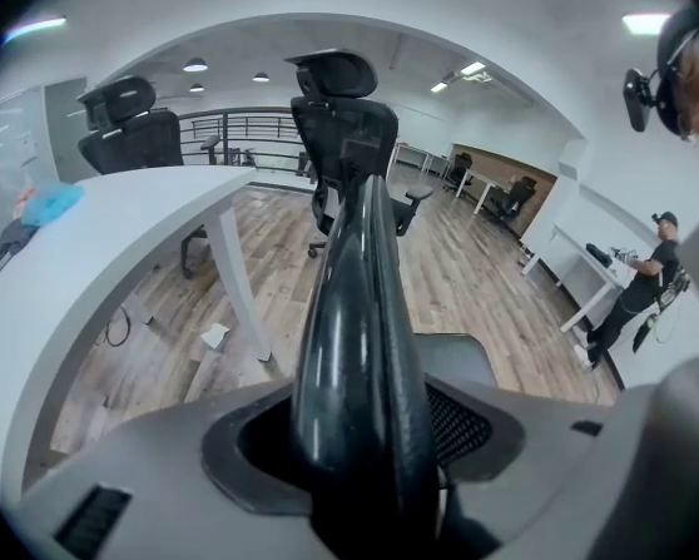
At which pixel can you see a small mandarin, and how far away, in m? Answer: Not found
Where in the image can you see any backrest? Answer: [335, 130]
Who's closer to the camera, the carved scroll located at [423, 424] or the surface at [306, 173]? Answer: Not in view
